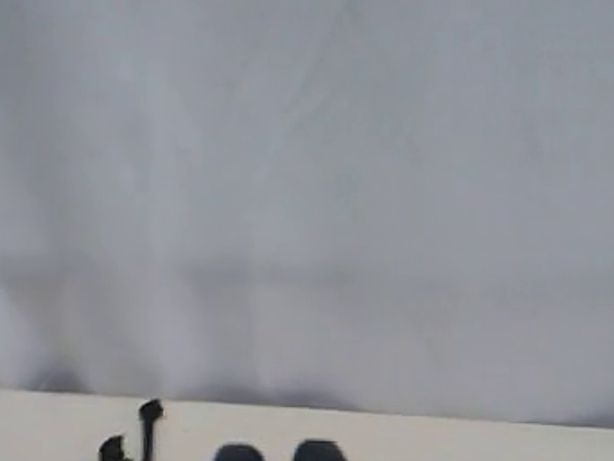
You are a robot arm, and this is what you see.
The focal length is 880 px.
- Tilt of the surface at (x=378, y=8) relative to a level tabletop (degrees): 88
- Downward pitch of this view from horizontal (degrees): 22
